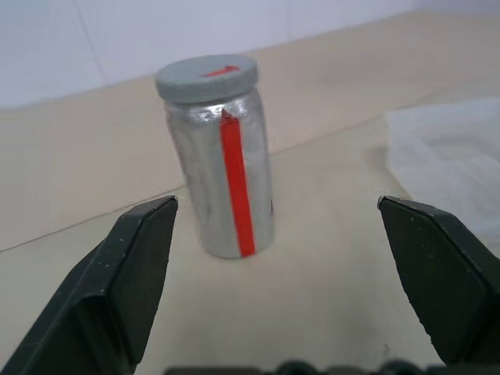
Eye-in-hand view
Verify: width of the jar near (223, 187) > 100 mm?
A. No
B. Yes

A

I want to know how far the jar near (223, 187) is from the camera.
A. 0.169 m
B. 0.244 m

A

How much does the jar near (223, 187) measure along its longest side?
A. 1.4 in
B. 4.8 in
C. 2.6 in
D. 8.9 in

B

